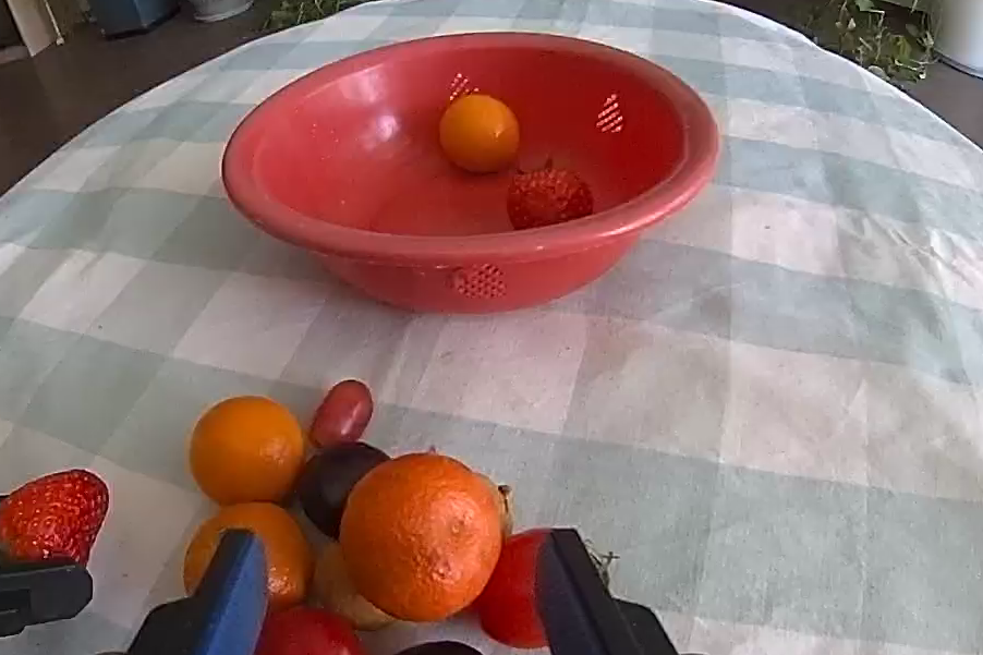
Suppose the image were accidentally flipped horizontally. Would the strawberry @ (51, 516) then show up to the left or right of the orange @ (421, 531)? Answer: Right.
Using pixel coordinates with the origin at the top-left corner, does the strawberry @ (51, 516) have a smaller x value than the orange @ (421, 531)? Answer: Yes.
Would the red bowl @ (336, 161) be cut away before the middle if you cropped the photo bit by bit from its right side? Answer: No.
If I poke the red bowl @ (336, 161) on its right side, will it slide toward the centre of the photo? Answer: No.
